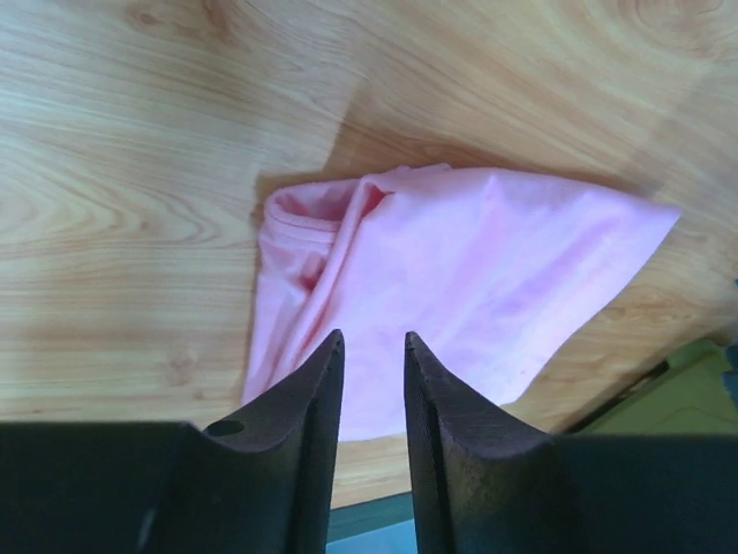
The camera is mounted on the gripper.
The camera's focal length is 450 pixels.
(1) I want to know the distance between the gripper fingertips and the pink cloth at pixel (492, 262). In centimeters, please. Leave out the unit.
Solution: 11.0
